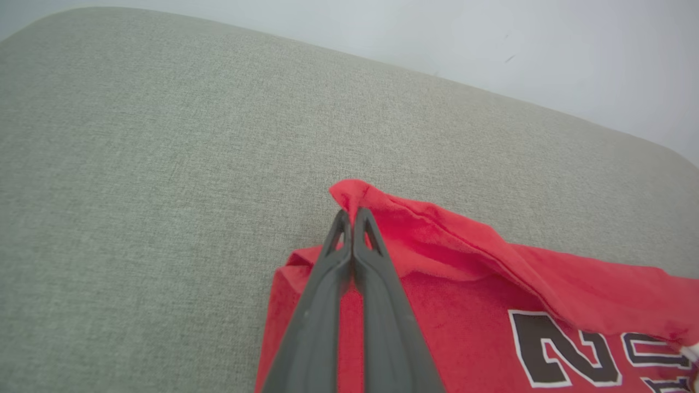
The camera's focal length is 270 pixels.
depth of pixel [370, 110] (cm) = 24.0
camera depth of pixel [280, 108] (cm) = 21.5
pixel [298, 133] observed depth (cm) = 20.3
depth reading for pixel [195, 367] (cm) = 11.6
pixel [184, 345] z-depth (cm) = 11.9
pixel [298, 133] / pixel [184, 345] distance (cm) = 14.7
estimated depth of pixel [638, 204] (cm) = 26.5
distance camera to pixel [595, 263] (cm) = 18.5
